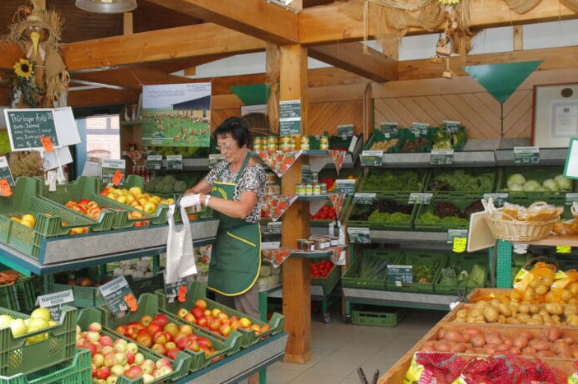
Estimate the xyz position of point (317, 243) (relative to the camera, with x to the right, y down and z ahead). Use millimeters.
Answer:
(248, 457, 5846)

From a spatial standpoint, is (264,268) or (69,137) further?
(264,268)

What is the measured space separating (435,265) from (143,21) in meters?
6.01

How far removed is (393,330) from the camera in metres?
6.99

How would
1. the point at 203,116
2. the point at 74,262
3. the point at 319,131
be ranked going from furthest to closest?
the point at 319,131
the point at 203,116
the point at 74,262

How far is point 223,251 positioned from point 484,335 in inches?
80.3

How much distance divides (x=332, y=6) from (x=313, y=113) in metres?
3.56

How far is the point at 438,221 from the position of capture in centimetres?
695

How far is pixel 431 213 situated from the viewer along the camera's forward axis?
7138 mm

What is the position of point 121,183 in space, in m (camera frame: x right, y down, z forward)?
(-1.32, -0.06, 5.09)

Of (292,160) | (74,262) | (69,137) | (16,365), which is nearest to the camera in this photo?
(16,365)

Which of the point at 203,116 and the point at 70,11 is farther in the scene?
the point at 70,11

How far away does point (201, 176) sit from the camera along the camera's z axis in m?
8.86

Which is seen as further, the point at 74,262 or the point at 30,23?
the point at 30,23

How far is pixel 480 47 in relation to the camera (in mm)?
8605

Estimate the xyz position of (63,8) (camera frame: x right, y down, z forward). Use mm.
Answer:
(-3211, -2619, 9144)

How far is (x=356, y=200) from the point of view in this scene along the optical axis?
24.2 ft

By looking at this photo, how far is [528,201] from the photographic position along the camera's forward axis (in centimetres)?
687

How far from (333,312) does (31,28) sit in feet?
14.8

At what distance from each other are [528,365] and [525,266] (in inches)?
96.3

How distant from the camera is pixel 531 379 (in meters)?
2.83

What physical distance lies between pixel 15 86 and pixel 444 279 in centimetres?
465

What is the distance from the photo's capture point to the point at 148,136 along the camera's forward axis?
22.3 ft
